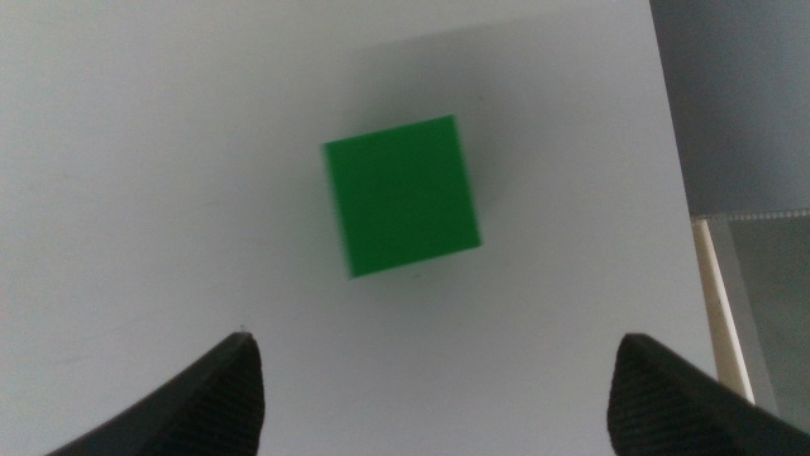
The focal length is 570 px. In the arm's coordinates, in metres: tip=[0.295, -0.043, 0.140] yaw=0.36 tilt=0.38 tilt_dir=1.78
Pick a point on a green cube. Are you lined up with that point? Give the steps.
Green cube: pixel (403, 194)
Where the gripper would land: (402, 304)
Gap right in the picture ≈ -0.002 m
Gap up in the picture ≈ 0.046 m
Picture right, in the arm's axes = (cos(yaw), sin(yaw)) = (cos(0.36), sin(0.36)) = (0.936, 0.352)
Picture up, in the arm's axes = (-sin(yaw), cos(yaw)) = (-0.352, 0.936)
Move = gap right · picture right + gap up · picture up = -0.002 · (0.936, 0.352) + 0.046 · (-0.352, 0.936) = (-0.018, 0.042) m
Target = tip + move = (0.295, -0.043) + (-0.018, 0.042) = (0.277, -0.001) m
Distance to move = √((-0.018)² + 0.042²) = 0.046 m
Lined up (within 0.02 m)? 0.046 ≥ 0.02, so no
